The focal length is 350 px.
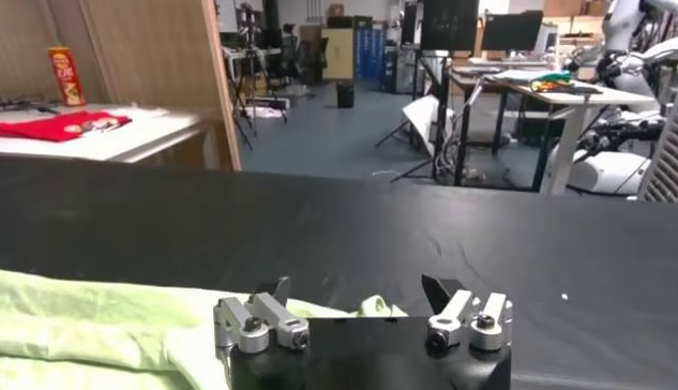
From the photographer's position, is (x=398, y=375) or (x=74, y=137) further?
(x=74, y=137)

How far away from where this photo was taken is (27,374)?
0.27 meters

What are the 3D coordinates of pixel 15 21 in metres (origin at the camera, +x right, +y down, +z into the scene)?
(-1.361, -0.726, 1.497)

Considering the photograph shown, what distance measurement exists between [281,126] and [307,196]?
12.297ft

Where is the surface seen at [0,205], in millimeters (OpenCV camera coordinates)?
(-546, 17, 566)

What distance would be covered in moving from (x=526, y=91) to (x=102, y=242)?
1.61 m

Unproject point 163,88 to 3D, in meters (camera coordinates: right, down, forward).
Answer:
(-0.743, -0.450, 1.493)

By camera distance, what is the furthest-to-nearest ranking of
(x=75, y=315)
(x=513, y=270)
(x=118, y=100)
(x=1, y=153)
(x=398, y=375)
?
(x=118, y=100) > (x=1, y=153) > (x=513, y=270) > (x=75, y=315) > (x=398, y=375)

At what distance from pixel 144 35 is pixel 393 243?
1452 mm

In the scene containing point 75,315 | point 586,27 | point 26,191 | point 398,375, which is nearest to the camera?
point 398,375

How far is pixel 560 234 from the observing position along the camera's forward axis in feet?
1.49

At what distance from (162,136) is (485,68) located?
90.65 inches

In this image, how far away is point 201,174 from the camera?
2.192 feet

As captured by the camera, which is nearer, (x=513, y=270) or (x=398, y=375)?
(x=398, y=375)

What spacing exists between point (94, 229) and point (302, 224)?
291 millimetres

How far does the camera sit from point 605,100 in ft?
4.10

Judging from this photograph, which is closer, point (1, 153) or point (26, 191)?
point (26, 191)

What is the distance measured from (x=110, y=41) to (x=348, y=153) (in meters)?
2.11

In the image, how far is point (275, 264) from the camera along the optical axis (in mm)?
411

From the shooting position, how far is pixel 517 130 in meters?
3.57

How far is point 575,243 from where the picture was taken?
432 mm

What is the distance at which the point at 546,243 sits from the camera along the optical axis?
43.3 centimetres

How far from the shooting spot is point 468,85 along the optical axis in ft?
6.64
